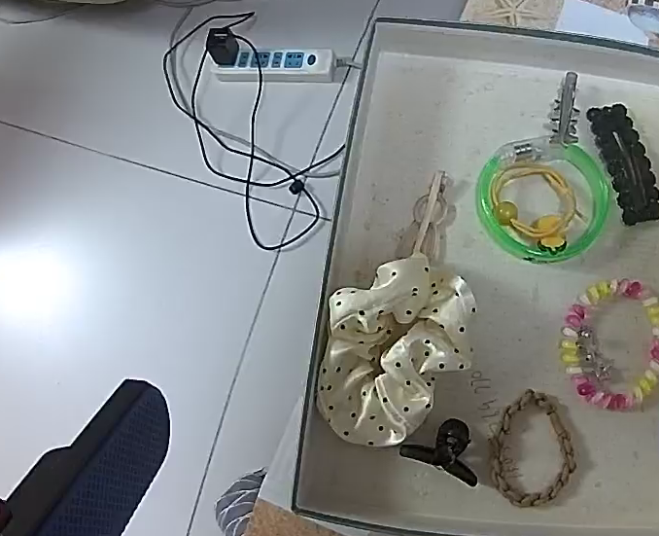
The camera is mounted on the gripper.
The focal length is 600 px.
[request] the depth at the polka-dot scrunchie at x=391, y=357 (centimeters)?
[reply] about 29cm
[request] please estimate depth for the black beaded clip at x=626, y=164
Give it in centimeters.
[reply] about 32cm
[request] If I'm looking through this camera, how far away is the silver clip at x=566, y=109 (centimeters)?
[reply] about 33cm
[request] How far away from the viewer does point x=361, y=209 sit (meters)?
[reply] about 0.35m
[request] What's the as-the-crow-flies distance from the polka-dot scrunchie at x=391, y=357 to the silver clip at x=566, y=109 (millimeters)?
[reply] about 178mm
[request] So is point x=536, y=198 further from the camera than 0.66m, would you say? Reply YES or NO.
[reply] NO
